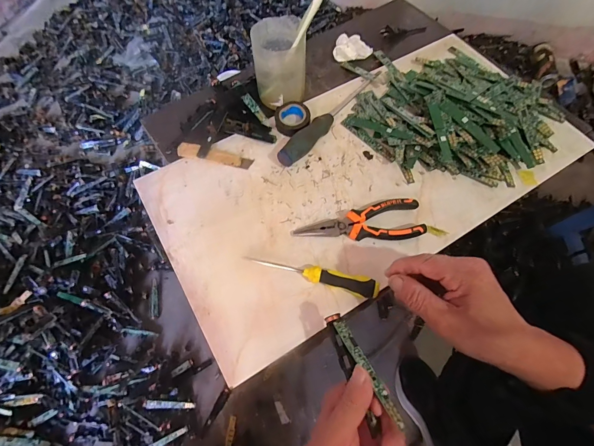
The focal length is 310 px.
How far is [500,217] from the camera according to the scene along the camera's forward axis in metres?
0.822

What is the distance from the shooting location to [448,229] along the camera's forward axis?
1.303 ft

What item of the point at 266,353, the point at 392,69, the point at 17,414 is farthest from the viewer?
the point at 17,414

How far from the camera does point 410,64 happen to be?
0.524 m

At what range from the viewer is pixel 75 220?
2.769ft

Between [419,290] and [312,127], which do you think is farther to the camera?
[312,127]

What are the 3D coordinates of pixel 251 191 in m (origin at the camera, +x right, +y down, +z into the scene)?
(-0.060, -0.041, 0.414)

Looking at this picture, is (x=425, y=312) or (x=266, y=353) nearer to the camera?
(x=425, y=312)

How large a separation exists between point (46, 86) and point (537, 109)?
1359 mm

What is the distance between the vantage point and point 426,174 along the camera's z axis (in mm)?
434

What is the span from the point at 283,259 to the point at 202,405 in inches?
20.51

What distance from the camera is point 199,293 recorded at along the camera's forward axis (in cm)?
35.2

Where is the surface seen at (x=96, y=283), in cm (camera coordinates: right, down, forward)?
(-47.3, 14.3, 73.6)

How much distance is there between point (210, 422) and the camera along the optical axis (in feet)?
2.195

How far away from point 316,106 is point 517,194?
31.0cm

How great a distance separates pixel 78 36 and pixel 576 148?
147.6cm

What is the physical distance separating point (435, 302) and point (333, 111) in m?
0.322

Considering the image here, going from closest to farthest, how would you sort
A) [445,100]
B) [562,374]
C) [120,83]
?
1. [562,374]
2. [445,100]
3. [120,83]

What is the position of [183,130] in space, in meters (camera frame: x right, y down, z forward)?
(-0.166, -0.135, 0.455)

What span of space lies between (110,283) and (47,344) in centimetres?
16.0

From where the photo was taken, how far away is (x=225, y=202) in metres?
0.405

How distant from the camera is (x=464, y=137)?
16.86 inches

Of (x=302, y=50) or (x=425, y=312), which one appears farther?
(x=302, y=50)
